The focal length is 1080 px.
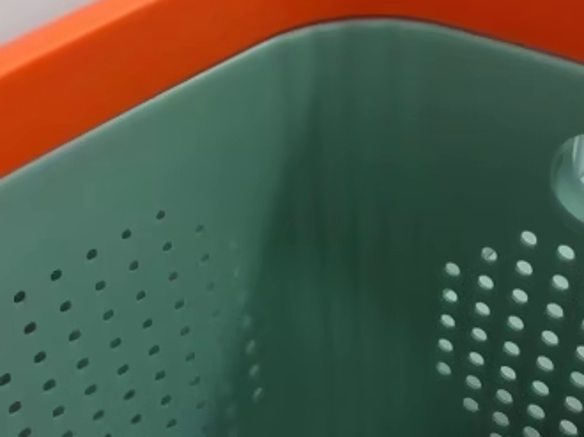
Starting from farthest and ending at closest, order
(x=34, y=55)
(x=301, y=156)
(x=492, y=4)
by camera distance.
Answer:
(x=301, y=156) → (x=492, y=4) → (x=34, y=55)

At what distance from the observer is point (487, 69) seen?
0.835ft

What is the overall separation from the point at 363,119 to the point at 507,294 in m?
0.062

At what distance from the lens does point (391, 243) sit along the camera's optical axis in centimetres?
29.7

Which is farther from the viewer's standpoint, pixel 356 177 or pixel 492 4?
pixel 356 177

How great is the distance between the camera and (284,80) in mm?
264

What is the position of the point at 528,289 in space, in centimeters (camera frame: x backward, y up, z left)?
(-28.4, -1.9, -6.2)

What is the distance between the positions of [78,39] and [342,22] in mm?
69

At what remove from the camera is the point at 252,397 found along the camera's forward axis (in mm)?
320

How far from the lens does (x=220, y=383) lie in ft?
1.005

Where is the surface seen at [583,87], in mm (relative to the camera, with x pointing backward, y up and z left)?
(-243, 28, -63)

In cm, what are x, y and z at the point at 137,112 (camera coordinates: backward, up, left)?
(-23.8, 2.3, 3.4)

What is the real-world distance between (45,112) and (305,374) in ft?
0.447

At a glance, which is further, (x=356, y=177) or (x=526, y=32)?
(x=356, y=177)

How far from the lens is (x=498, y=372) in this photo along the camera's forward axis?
30.8 centimetres

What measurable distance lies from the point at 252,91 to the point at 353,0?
31 mm

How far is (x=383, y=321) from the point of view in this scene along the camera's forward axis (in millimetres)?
315

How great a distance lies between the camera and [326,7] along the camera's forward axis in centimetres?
25.8

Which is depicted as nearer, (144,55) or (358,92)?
(144,55)

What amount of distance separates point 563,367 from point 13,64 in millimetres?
164

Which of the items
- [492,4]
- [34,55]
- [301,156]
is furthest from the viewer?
[301,156]

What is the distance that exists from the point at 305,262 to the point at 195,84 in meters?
0.074

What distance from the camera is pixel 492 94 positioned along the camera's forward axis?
258mm
